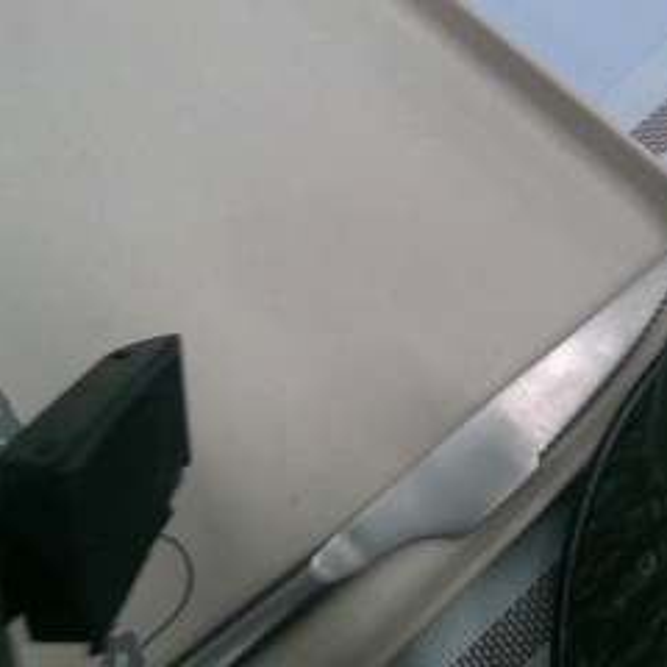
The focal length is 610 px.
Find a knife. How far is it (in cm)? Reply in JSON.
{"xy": [448, 493], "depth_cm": 15.5}
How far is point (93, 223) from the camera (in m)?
0.179
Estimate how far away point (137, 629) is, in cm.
15.0
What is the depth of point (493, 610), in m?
0.148
